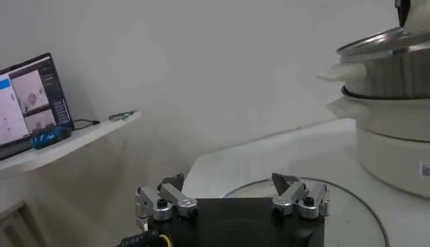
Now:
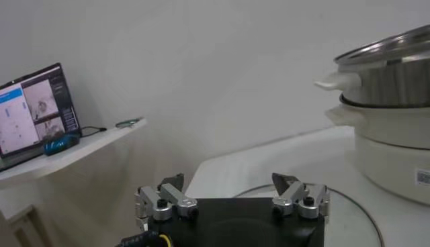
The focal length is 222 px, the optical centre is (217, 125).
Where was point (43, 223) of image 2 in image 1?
[34, 218]
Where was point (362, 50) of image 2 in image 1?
[366, 41]
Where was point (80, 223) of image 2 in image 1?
[73, 218]
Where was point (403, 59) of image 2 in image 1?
[410, 48]
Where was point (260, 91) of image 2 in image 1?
[257, 84]
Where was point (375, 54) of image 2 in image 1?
[381, 43]
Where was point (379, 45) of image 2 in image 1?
[384, 36]
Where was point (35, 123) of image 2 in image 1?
[25, 115]
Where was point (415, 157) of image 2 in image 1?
[419, 150]
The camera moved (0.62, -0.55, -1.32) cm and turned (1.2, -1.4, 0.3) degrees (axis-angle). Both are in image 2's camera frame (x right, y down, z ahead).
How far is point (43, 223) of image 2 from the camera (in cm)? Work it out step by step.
Match in image 1: (34, 218)
Lens distortion: small
With the camera's turn undone = (34, 218) rotated by (-1.2, 1.4, -0.3) degrees = (42, 223)
Parallax in x = 42 - 43 = -1 px, too small to triangulate
Depth ~ 101.0 cm
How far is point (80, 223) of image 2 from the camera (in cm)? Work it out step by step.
Match in image 1: (73, 218)
Lens distortion: small
With the camera's turn undone = (73, 218) rotated by (-1.2, 1.4, -0.3) degrees = (80, 223)
Parallax in x = 80 - 80 = 0 px, too small to triangulate
Depth ~ 96.8 cm
